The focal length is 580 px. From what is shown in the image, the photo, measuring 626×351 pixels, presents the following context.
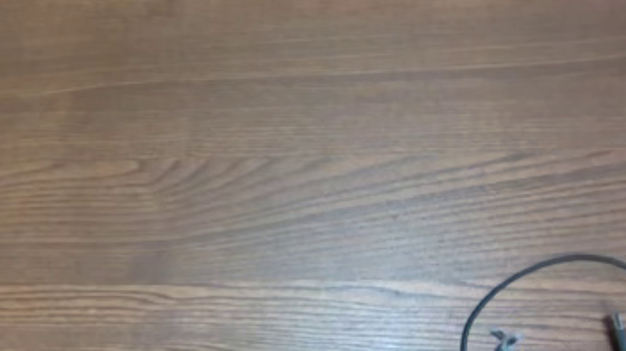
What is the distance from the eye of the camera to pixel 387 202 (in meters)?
0.556

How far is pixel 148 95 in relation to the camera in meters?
0.579

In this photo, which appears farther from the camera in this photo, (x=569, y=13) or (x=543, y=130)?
(x=569, y=13)

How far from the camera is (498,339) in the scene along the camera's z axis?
517 mm

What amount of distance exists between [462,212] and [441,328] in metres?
0.108

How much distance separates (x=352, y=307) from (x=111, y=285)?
0.703 feet

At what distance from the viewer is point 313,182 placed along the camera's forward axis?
55.7 cm

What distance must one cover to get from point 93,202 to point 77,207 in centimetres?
1.6

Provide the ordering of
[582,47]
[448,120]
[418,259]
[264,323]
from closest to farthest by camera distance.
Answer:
1. [264,323]
2. [418,259]
3. [448,120]
4. [582,47]

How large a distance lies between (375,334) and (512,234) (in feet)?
0.509

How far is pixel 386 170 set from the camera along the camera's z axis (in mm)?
568

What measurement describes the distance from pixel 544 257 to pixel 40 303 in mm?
451

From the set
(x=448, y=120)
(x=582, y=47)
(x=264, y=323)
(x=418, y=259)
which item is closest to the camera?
(x=264, y=323)

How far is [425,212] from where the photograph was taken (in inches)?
21.85

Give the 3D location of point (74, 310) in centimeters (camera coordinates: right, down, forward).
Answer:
(-21.3, 12.1, 49.0)

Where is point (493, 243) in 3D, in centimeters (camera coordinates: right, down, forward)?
(15.7, 6.0, 54.9)

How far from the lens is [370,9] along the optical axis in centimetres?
63.8

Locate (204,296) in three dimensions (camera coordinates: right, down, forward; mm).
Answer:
(-97, 108, 506)

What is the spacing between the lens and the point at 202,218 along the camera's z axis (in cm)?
53.4

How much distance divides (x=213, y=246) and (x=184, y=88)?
0.565 feet

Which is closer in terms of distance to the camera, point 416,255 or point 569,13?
point 416,255

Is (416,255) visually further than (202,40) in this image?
No

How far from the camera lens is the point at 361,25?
630 millimetres
